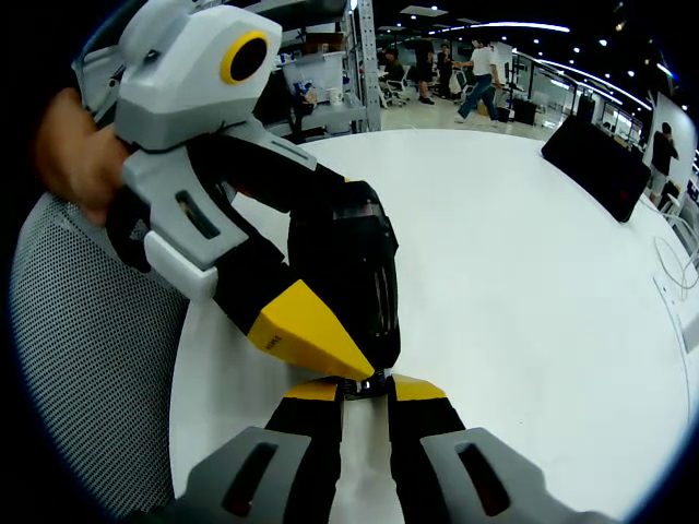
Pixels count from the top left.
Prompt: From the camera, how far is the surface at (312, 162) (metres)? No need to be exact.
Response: Roughly 0.14 metres.

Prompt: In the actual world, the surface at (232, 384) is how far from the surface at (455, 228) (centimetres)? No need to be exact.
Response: I'd say 22 centimetres.

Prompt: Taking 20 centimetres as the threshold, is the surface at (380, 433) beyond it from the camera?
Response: No.

